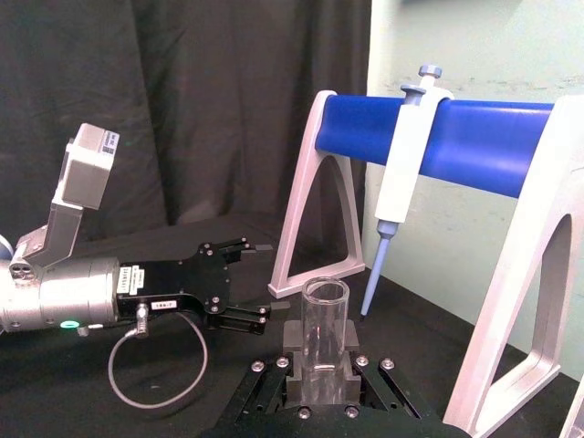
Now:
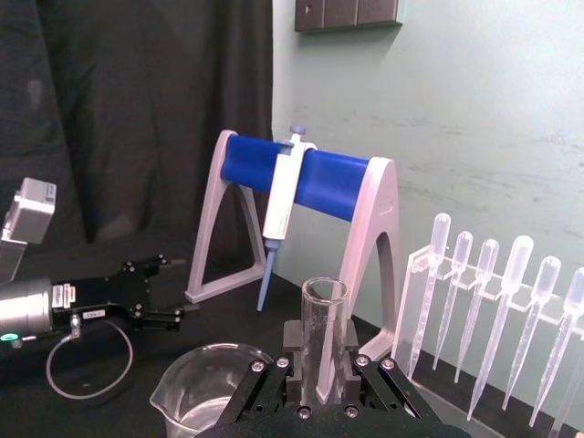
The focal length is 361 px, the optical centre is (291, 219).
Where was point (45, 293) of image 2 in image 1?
[109, 274]
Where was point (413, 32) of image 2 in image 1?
out of view
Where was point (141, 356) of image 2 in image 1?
[218, 360]
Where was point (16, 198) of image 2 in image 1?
[68, 147]
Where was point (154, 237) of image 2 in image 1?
[236, 222]
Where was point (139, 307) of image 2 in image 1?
[216, 300]
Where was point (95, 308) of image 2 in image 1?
[165, 298]
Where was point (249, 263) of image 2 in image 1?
[341, 255]
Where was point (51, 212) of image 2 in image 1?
[108, 168]
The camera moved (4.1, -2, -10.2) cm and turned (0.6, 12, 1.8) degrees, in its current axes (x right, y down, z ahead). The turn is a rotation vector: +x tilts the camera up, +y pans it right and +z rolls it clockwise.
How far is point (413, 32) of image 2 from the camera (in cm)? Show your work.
In image 1: out of view, so can't triangulate
Depth ~ 70.2 cm
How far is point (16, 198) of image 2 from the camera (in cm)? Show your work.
In image 1: (68, 147)
Lens distortion: small
With the camera's turn undone = (68, 147) rotated by (-0.6, -12, -1.8) degrees = (-56, 148)
Disparity in x = -56 - 16 = -72 px
Pixels from centre = -56 - 291 = -347 px
Depth = (focal length * move right - pixels from centre * move ahead) / disparity = (361 * 4.1 - (-347) * (-10.2)) / (-72) = (1480.1 - 3539.4) / (-72) = -2059.3 / (-72) = 28.6 cm
